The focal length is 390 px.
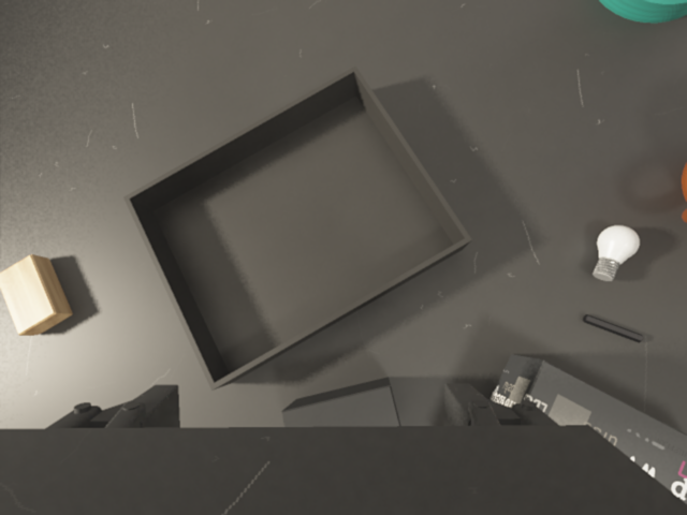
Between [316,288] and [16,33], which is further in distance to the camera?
[16,33]

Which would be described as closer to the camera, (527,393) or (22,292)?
(527,393)

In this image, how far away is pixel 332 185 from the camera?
0.286 meters

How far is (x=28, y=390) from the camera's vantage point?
0.281 metres

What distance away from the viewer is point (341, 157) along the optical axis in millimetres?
290

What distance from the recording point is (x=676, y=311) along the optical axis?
0.826ft

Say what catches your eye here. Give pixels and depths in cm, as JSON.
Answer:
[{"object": "block", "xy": [33, 295], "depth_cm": 27.6}, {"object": "box", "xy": [346, 407], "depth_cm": 21.8}, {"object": "tray", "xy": [292, 226], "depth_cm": 28.3}, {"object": "bulb", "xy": [614, 250], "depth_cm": 24.5}]

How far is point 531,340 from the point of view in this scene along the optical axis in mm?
256

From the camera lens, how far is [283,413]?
0.220 metres

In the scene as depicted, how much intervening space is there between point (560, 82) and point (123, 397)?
0.394m

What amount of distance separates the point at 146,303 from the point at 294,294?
112 mm

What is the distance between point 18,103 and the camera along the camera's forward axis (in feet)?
1.079

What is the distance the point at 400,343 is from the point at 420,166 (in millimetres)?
120

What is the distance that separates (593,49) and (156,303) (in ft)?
1.242

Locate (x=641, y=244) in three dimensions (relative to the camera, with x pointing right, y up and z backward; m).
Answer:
(0.202, 0.009, -0.262)

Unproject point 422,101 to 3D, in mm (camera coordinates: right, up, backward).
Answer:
(61, 120, -296)

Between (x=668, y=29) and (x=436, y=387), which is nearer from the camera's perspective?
(x=436, y=387)

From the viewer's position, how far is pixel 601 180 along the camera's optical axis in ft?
0.893
